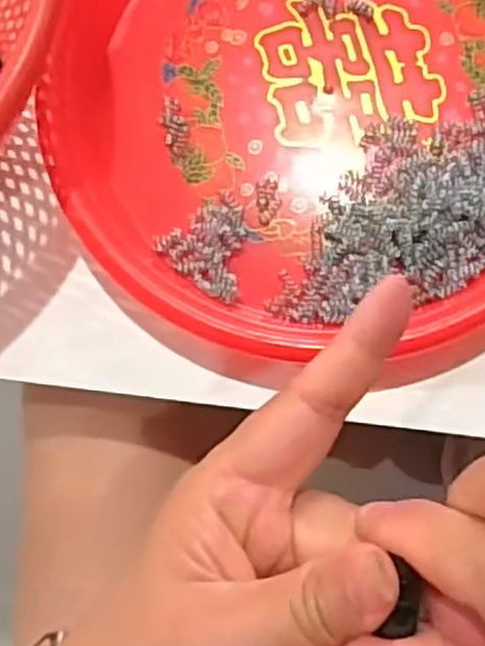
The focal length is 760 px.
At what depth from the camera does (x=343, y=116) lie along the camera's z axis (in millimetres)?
344

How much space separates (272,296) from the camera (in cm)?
33.1

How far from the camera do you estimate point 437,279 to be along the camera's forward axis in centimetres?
32.1

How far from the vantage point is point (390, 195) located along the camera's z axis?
330 millimetres

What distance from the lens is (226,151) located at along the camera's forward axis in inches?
13.69

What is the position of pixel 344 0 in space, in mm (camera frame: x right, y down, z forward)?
(49, -157, 351)

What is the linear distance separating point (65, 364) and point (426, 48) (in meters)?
0.22

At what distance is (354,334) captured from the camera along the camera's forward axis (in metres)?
0.20

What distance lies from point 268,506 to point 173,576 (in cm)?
2.9

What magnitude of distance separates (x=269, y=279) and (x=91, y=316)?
0.08 m

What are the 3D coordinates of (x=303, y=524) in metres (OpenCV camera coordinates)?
(0.017, 0.054, 0.210)

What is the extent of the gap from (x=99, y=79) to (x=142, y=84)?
20 millimetres

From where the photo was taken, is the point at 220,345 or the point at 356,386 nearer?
the point at 356,386

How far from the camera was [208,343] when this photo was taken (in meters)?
0.33

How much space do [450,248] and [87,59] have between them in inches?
7.47

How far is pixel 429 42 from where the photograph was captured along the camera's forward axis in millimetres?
345

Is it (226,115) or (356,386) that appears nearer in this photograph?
(356,386)

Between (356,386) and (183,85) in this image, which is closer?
(356,386)

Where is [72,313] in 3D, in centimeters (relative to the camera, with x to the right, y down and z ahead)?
(-7.6, -0.5, 34.9)

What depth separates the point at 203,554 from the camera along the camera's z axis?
20.3 cm

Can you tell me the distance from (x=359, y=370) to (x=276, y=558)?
0.06 metres
